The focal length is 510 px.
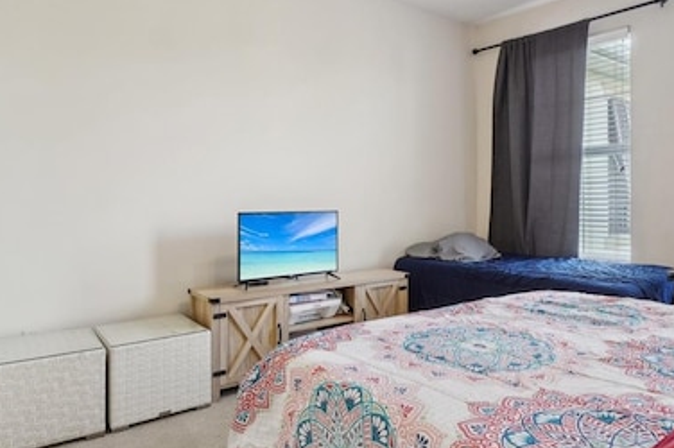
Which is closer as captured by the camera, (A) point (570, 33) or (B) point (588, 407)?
(B) point (588, 407)

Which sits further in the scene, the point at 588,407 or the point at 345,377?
the point at 345,377

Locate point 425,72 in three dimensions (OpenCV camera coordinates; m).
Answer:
(0.81, -1.35, 4.43)

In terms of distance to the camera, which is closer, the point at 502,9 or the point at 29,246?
the point at 29,246

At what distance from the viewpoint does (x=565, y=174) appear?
3.86 metres

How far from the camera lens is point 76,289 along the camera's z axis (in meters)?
3.00

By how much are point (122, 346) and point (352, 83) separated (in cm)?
247

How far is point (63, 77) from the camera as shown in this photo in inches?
115

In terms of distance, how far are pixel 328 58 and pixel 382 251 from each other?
62.8 inches

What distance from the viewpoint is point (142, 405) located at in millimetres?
2713

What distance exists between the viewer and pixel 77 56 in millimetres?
2953

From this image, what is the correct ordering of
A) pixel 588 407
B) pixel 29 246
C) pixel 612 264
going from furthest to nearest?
1. pixel 612 264
2. pixel 29 246
3. pixel 588 407

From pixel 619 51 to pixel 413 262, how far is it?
2256 millimetres

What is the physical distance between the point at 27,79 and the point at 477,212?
11.7ft

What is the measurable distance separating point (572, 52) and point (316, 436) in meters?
3.58

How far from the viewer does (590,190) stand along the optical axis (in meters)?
3.86

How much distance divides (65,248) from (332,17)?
240cm

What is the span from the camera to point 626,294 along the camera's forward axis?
272 centimetres

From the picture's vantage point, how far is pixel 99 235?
3.04 m

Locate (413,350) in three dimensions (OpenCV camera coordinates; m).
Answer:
(0.25, 0.40, 1.63)

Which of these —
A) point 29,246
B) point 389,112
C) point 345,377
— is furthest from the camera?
point 389,112

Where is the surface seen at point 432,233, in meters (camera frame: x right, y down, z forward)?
(0.88, 0.08, 4.52)

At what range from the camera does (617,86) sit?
3626 mm
